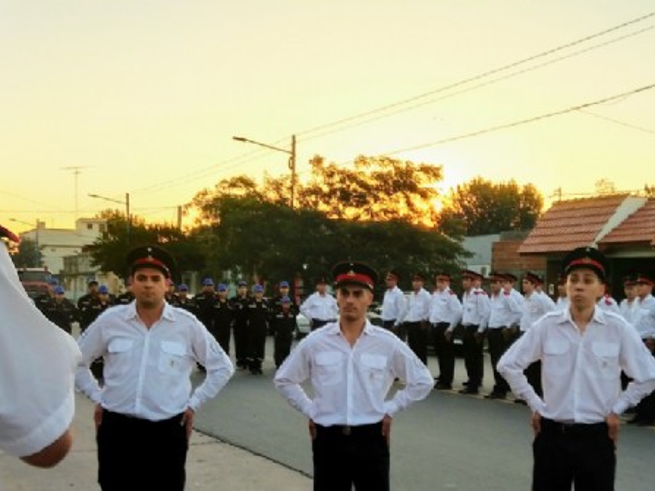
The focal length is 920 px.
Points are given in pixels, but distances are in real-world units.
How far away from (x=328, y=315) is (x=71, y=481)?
12.6 metres

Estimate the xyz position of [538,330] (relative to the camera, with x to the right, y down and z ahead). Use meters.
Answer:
(1.47, 0.59, 6.40)

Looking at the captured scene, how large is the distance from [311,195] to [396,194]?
3.85 m

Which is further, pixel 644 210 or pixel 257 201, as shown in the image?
pixel 257 201

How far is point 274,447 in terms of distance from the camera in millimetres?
10453

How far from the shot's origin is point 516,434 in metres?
11.7

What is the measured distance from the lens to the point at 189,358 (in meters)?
6.67

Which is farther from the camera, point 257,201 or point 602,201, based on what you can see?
point 257,201

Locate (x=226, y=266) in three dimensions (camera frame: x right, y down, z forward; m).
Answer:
(-4.78, 0.97, 43.64)

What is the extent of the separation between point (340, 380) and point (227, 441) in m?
4.99

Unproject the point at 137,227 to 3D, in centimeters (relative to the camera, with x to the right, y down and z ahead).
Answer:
(-1386, -128, 6725)

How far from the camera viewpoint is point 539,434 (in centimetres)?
604

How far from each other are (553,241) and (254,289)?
12.7 meters

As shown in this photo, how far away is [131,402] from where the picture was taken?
20.3 feet

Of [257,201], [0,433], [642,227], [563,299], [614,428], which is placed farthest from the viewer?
[257,201]

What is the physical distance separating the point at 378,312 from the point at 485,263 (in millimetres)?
26036

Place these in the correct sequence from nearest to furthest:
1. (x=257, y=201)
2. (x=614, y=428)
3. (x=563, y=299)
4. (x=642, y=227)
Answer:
(x=614, y=428), (x=563, y=299), (x=642, y=227), (x=257, y=201)

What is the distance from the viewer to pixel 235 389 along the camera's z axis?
16.7 m

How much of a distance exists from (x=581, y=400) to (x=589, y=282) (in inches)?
33.6

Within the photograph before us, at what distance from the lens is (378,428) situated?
613 cm

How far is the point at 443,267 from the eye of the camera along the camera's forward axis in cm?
3990

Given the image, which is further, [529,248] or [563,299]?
[529,248]

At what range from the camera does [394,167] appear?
4116 cm
